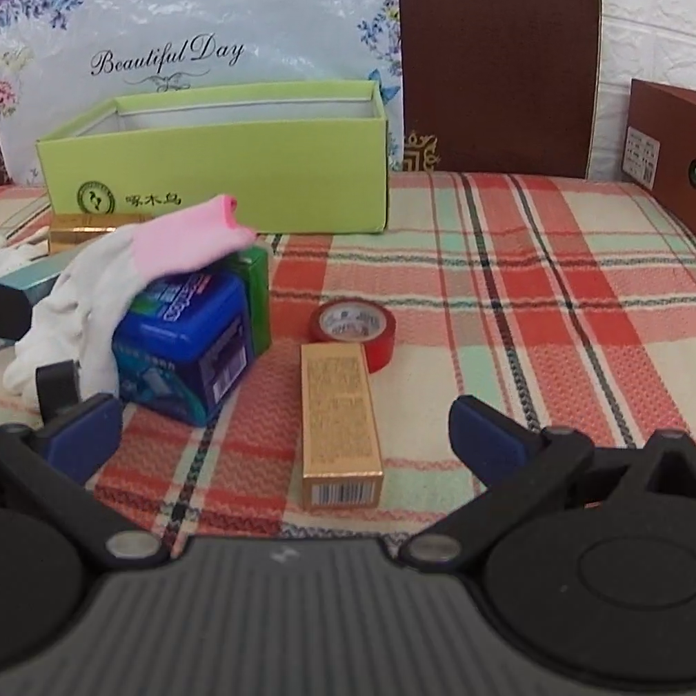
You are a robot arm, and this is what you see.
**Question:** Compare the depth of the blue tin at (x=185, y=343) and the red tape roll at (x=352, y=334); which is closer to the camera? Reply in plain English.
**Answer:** It looks like the blue tin is nearer.

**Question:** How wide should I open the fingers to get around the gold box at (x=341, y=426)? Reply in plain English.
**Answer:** 30 mm

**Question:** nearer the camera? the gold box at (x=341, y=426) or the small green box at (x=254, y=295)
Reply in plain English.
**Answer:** I'd say the gold box.

